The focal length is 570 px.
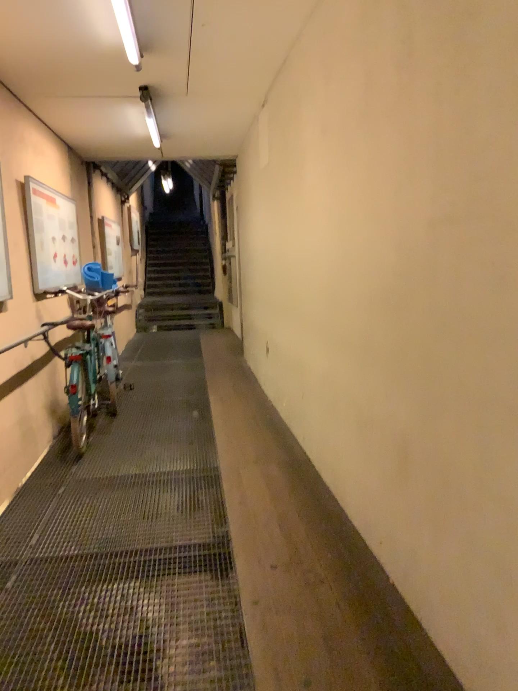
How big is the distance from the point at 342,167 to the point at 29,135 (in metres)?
2.96

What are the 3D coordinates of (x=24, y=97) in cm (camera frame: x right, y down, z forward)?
(-172, -177, 422)

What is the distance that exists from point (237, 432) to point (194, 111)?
2.63 metres

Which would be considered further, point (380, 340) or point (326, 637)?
point (380, 340)

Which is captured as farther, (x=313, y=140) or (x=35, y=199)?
(x=35, y=199)

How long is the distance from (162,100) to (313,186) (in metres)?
1.78

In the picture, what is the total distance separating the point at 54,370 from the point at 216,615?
2.73 meters

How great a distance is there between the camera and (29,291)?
423 centimetres

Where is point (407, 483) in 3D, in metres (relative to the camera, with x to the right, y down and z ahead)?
(0.54, 0.52, 2.06)

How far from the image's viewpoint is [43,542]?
9.07ft

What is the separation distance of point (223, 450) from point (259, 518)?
44.6 inches

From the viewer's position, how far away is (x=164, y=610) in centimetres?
218

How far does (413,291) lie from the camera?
1951mm

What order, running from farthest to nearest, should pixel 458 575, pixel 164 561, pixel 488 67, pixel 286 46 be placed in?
pixel 286 46, pixel 164 561, pixel 458 575, pixel 488 67

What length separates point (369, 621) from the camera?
2.07 m

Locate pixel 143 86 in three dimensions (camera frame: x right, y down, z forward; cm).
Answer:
(-80, -175, 399)

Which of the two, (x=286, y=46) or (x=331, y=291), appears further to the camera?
(x=286, y=46)

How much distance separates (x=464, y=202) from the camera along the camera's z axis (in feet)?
5.14

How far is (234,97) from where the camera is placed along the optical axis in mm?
4363

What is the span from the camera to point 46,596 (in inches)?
90.6

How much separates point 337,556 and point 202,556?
60 centimetres

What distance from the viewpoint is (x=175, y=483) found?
3.44 metres

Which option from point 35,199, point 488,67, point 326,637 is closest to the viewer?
point 488,67
